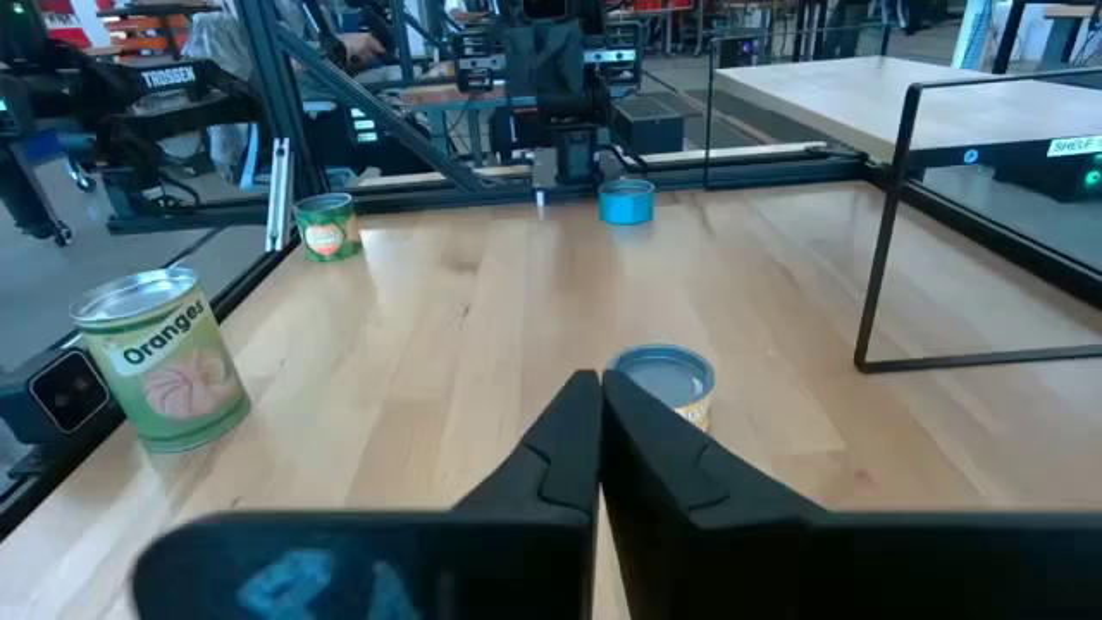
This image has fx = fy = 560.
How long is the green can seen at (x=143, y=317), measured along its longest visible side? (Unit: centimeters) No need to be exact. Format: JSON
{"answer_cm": 12}

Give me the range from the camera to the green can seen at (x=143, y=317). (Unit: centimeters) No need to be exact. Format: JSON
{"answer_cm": 32}

